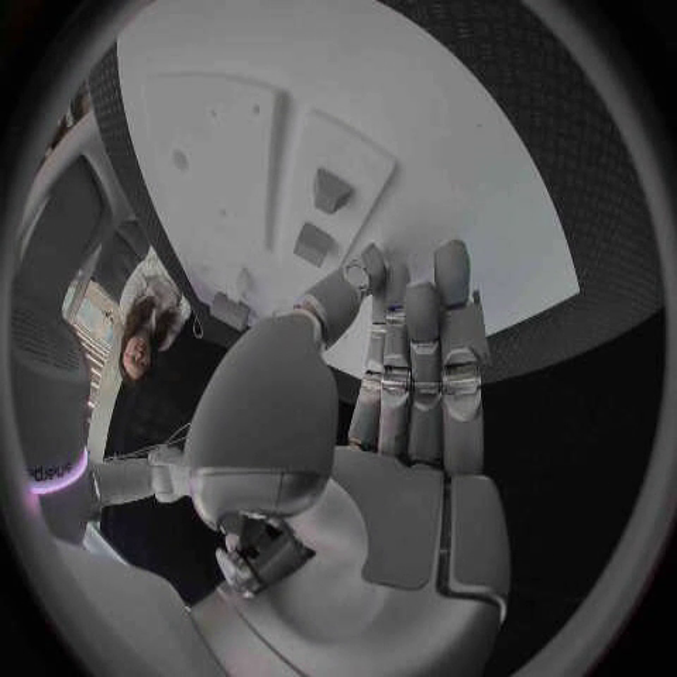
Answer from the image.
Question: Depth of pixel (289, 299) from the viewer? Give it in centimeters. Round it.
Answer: About 22 centimeters from the camera.

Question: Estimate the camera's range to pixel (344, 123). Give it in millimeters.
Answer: Roughly 75 millimeters.

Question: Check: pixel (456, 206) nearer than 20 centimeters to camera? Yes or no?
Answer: yes

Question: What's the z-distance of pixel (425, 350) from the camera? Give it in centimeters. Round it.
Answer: 9 centimeters from the camera.

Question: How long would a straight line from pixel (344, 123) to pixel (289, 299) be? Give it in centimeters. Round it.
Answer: It's about 17 centimeters.

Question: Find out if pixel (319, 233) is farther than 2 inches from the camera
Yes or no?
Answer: yes

